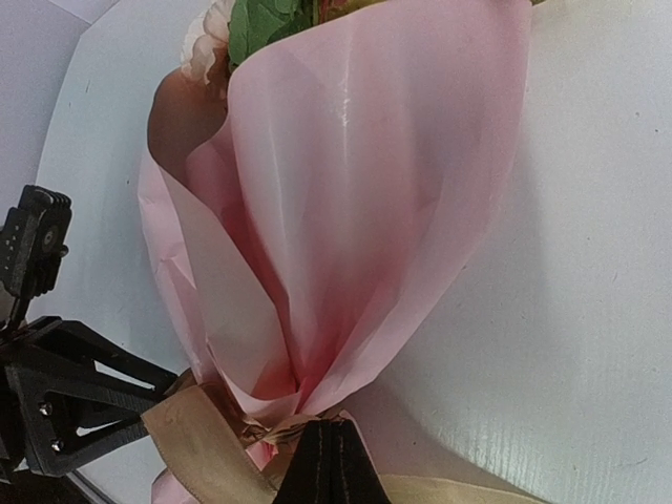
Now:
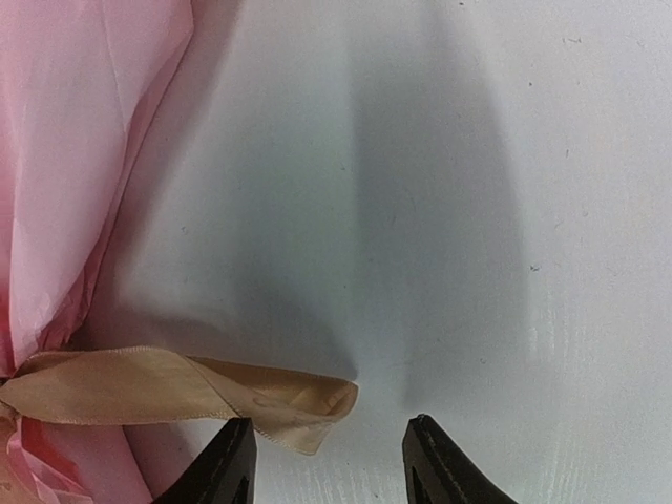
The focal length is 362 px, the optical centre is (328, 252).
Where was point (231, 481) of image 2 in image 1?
on the gripper
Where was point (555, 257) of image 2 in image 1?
out of view
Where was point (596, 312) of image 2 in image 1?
out of view
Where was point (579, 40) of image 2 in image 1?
out of view
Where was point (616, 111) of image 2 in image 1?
out of view
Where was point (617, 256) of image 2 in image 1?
out of view
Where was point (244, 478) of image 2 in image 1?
on the gripper
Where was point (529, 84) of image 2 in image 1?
out of view
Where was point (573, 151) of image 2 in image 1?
out of view
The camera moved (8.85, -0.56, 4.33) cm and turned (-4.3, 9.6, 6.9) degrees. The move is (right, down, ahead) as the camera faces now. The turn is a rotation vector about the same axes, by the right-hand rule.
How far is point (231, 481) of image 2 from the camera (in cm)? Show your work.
Match in image 1: it moves with the camera, so can't triangulate
Estimated depth ~ 7.6 cm
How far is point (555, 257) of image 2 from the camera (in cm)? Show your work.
Match in image 1: out of view, so can't triangulate
Estimated depth ~ 9.1 cm
